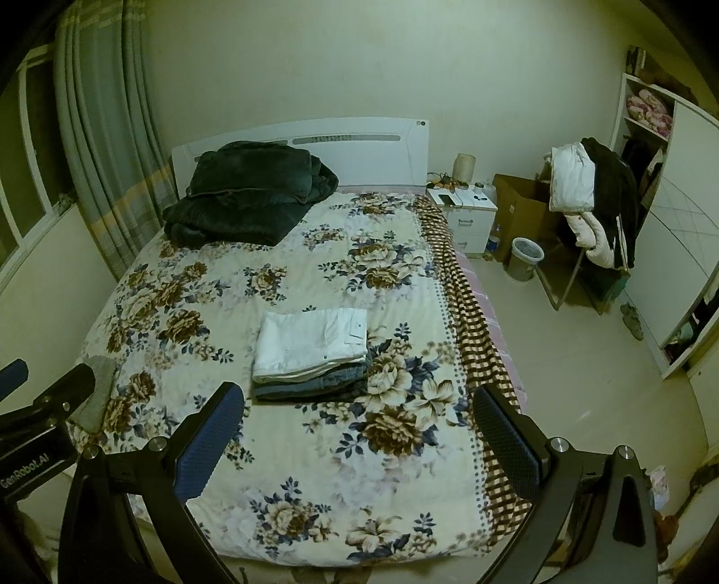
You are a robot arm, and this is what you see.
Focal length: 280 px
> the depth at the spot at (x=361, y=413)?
66 cm
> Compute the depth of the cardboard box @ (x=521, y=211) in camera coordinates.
151 cm
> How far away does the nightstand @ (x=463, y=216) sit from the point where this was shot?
160 cm
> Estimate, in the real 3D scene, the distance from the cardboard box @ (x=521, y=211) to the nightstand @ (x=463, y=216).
42 cm
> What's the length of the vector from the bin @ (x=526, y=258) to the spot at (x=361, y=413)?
150 cm
